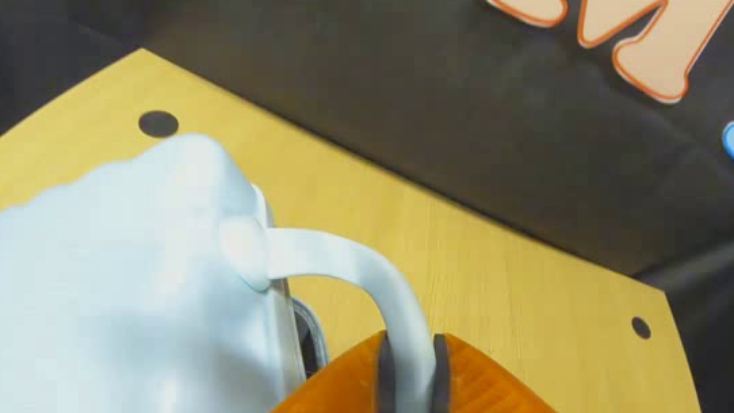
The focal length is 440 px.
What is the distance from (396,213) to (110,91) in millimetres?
468

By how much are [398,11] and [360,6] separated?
0.156 feet

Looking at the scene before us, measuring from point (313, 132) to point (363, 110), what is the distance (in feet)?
0.370

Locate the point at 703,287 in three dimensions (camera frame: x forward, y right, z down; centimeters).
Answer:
(73.5, 73.0, 23.3)

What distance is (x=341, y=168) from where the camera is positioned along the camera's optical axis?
63.6cm

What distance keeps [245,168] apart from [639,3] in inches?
21.85

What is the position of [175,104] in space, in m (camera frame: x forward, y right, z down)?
(0.576, -0.285, -0.159)

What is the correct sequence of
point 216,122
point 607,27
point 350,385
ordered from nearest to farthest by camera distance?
point 350,385, point 607,27, point 216,122

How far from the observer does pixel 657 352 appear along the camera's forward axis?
2.017ft

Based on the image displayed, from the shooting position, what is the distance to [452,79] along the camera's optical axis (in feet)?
1.710

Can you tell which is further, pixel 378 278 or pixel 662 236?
pixel 662 236

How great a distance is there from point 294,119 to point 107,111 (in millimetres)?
280

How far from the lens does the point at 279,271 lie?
0.153m

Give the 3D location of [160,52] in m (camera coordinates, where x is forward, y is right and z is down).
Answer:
(0.586, -0.333, -0.260)

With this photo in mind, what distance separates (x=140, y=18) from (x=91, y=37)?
0.129 meters

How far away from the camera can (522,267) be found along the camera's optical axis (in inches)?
25.29

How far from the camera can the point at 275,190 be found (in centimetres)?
55.0

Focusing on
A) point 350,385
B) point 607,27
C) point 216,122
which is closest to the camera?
point 350,385

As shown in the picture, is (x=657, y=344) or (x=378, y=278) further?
(x=657, y=344)

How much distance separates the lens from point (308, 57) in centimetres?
54.3

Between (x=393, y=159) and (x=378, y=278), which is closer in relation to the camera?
(x=378, y=278)

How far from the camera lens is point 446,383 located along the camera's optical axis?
113 millimetres

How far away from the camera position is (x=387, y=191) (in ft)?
2.113
